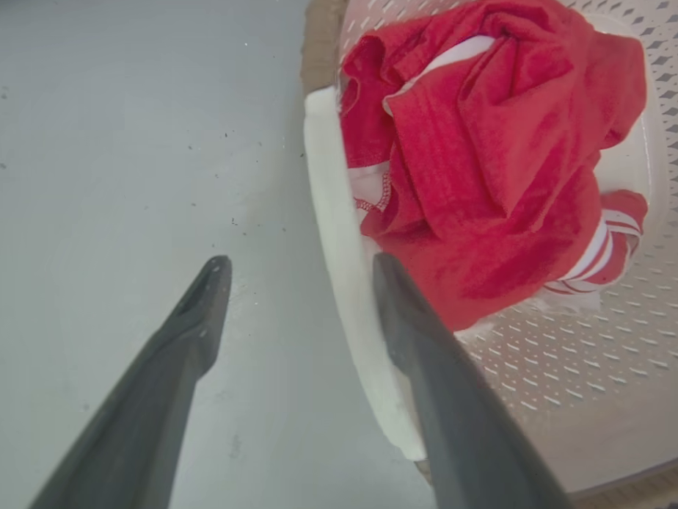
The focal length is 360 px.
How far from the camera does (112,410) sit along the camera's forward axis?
6.3cm

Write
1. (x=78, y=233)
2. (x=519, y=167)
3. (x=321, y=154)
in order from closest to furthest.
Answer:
(x=321, y=154)
(x=519, y=167)
(x=78, y=233)

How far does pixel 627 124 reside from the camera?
0.222m

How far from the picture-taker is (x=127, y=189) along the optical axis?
0.856 ft

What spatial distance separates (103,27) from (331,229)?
0.846 feet

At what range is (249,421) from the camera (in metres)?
0.294

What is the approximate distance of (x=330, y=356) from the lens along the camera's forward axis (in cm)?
29.3

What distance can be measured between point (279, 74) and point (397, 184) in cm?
12.5

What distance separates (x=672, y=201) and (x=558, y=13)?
0.188 m

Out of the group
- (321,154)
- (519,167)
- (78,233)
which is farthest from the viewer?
(78,233)

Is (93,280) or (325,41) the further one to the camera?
(93,280)

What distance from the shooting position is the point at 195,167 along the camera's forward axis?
0.866ft

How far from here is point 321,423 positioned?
0.300 m

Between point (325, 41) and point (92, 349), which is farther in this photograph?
point (92, 349)

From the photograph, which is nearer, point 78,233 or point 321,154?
point 321,154

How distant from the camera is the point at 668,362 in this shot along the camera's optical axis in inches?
8.69

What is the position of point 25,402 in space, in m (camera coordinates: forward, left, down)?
(0.271, 0.255, 0.122)

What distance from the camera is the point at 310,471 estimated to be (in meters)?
0.305

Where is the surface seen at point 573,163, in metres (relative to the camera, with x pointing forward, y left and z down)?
(0.204, -0.129, -0.050)

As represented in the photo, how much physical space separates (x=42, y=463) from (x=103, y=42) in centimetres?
34.1

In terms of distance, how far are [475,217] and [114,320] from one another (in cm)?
27.0

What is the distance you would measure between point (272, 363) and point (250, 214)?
120 millimetres

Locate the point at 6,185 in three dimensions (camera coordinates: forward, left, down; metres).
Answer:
(0.251, 0.255, -0.053)
